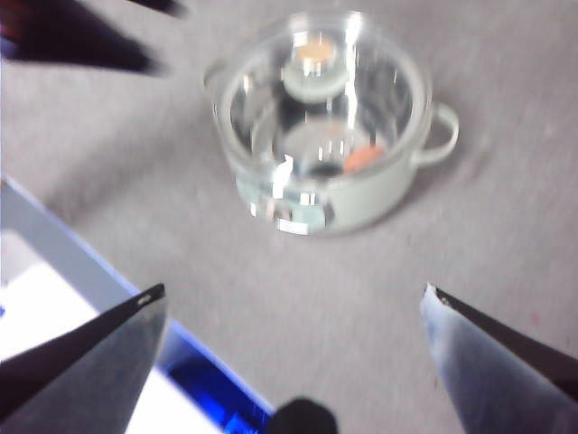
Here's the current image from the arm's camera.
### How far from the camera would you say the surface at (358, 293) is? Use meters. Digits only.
0.484

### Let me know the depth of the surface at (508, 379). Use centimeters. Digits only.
8.9

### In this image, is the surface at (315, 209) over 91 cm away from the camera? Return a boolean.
false

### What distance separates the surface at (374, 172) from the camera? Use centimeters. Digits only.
39.9

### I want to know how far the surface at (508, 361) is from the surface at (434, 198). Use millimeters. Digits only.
459

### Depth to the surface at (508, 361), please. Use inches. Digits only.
3.5

